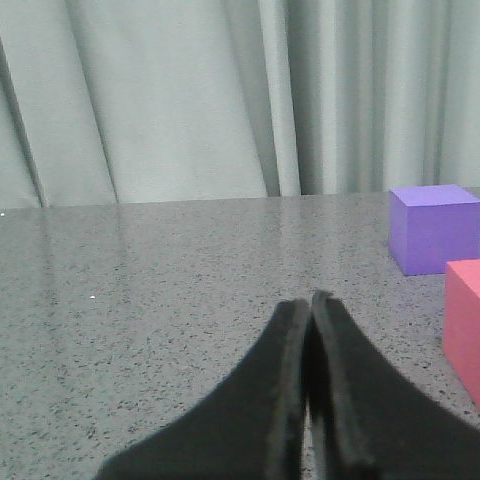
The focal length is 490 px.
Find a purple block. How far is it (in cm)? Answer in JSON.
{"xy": [434, 220], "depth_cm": 38.8}
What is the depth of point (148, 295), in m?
0.386
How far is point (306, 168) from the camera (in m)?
0.675
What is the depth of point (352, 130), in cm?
65.7
